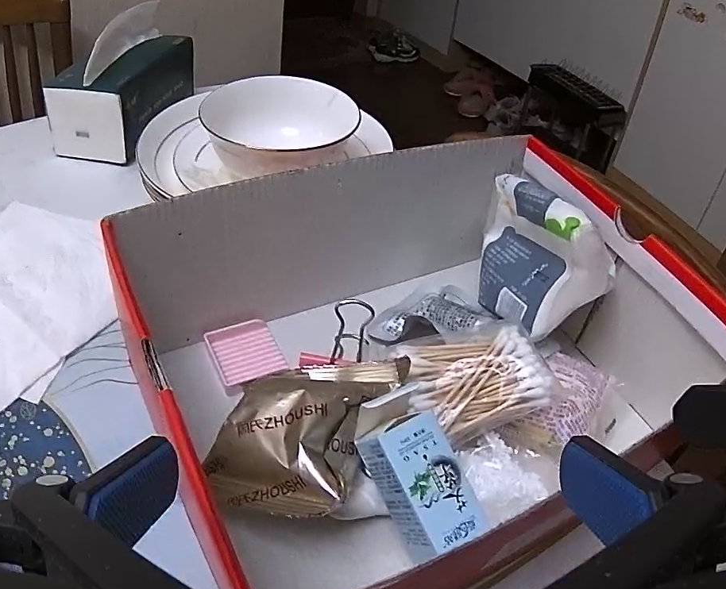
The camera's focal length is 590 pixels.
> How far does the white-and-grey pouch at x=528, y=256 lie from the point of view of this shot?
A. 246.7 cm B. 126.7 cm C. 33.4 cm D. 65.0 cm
C
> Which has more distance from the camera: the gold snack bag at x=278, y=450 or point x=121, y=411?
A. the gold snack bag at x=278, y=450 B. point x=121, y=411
B
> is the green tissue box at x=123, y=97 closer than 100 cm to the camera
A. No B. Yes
B
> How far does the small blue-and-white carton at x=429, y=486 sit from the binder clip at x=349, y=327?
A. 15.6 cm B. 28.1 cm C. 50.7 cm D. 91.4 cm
A
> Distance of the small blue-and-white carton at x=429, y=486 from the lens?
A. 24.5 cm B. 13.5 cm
A
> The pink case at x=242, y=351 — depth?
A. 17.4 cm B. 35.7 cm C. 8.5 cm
B
